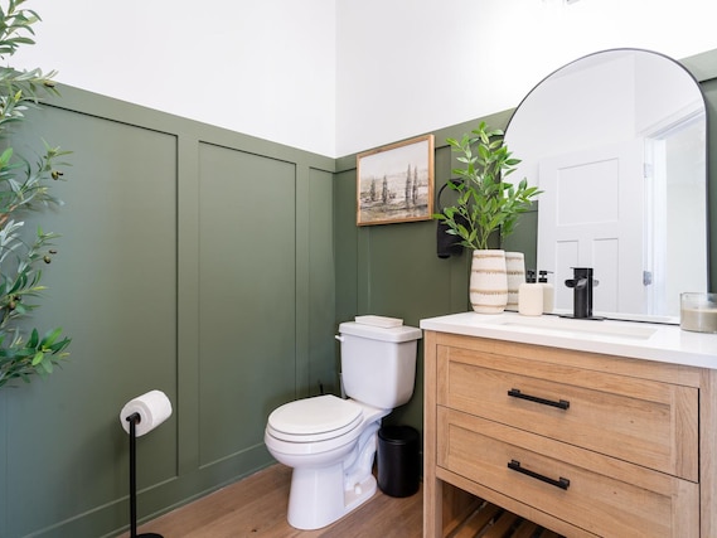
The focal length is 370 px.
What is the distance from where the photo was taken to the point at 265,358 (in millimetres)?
2064

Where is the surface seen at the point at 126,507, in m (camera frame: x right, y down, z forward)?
(-0.97, 1.00, 1.61)

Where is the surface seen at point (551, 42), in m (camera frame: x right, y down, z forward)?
(0.80, -0.94, 1.50)

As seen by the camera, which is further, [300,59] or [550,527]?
[300,59]

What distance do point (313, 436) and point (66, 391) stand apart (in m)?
0.96

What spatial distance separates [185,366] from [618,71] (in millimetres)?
2181

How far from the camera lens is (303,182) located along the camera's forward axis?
223cm

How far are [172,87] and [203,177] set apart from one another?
409 millimetres

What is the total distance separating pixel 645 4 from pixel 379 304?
1.70 m

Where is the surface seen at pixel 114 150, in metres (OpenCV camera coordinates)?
(-1.01, -0.49, 1.59)

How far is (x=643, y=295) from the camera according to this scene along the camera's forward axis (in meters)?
1.28

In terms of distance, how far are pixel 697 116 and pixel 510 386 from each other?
1083 mm

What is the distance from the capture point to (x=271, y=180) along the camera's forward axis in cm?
209

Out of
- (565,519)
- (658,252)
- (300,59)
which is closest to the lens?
(565,519)

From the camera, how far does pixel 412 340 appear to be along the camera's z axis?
1888 millimetres

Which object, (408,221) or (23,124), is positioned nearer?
(23,124)

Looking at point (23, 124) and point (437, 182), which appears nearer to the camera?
point (23, 124)

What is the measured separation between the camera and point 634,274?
4.28 ft

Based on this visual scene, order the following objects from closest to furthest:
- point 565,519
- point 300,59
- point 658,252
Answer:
point 565,519, point 658,252, point 300,59

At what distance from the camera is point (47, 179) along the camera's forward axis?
1.44 m

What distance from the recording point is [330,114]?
2.41 meters

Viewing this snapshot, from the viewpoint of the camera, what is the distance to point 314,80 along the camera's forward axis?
2.31 m

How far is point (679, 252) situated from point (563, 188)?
46 cm
